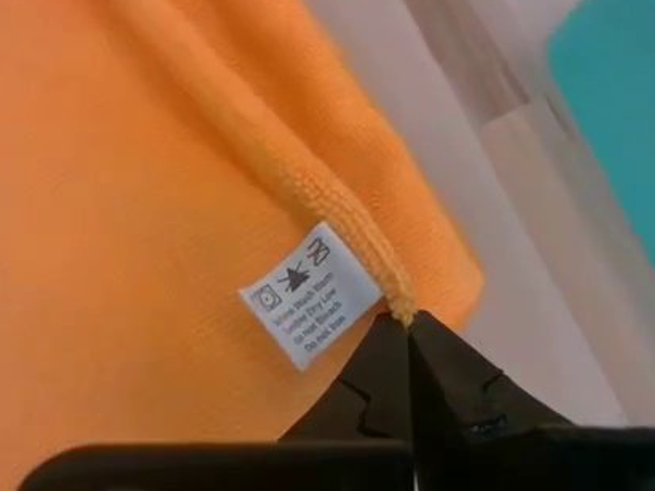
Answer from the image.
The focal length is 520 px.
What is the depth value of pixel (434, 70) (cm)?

Approx. 18.9cm.

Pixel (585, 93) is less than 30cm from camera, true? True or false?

True.

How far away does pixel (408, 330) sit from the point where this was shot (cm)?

Approx. 9.5cm.

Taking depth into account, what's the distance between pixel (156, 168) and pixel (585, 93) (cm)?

Approx. 16.0cm.

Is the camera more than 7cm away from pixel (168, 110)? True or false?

True.

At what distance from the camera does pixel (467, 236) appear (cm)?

Approx. 18.2cm.

